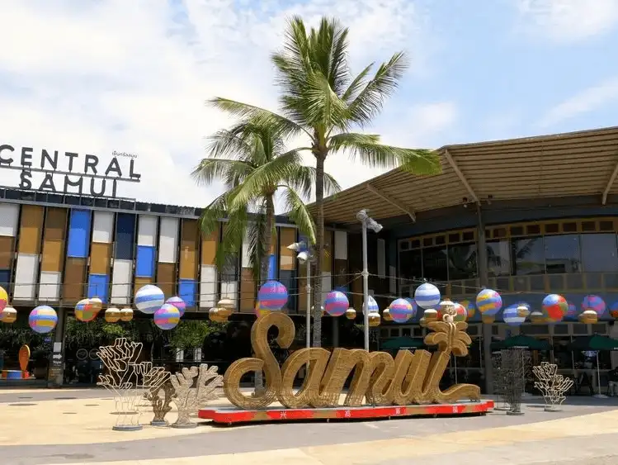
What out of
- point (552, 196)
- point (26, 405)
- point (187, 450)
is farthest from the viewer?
point (552, 196)

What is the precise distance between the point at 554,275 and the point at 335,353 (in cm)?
1629

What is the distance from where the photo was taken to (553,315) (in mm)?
22953

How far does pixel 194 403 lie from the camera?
14969 millimetres

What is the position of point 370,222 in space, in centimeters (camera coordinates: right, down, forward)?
(187, -30, 1869)

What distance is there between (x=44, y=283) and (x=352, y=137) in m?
17.0

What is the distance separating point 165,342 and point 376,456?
35.5 metres

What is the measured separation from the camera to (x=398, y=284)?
113 ft

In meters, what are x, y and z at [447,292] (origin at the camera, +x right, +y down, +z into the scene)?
(7.07, 3.07, 31.17)

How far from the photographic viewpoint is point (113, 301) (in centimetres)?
2870

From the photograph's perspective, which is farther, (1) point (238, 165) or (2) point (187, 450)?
(1) point (238, 165)

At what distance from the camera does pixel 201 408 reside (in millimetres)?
17250

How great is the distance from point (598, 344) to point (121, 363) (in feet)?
75.0

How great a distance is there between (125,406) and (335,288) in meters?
14.8

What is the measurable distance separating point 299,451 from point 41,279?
2046 cm

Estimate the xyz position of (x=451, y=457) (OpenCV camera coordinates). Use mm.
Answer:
(2611, 4120, 11172)

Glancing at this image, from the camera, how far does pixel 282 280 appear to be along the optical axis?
105 ft

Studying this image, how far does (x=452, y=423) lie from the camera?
55.0 feet

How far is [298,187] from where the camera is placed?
2153cm

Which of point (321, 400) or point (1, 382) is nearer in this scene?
point (321, 400)

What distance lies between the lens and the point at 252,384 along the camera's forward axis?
111 ft

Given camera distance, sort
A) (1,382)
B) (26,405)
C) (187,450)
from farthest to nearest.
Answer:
(1,382), (26,405), (187,450)

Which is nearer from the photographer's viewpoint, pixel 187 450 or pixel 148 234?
pixel 187 450
